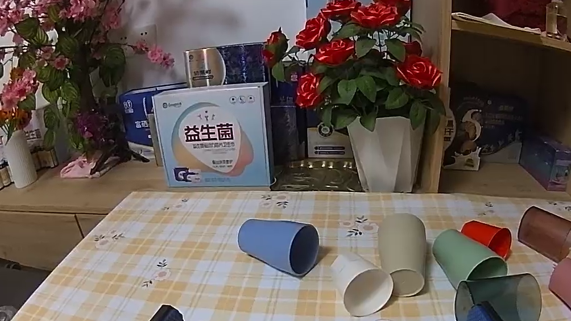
From what you can see, is the blue cup at <285, 244> too wide to fit between fingers opened to 3 cm?

Yep.

Direction check: does moving the green cup at <462, 257> to the blue cup at <285, 244> mean going left or right in the image?

Left.

From the light-blue box at <212, 131>, is the teal cup at <516, 298> down or up in the frame?

Down.

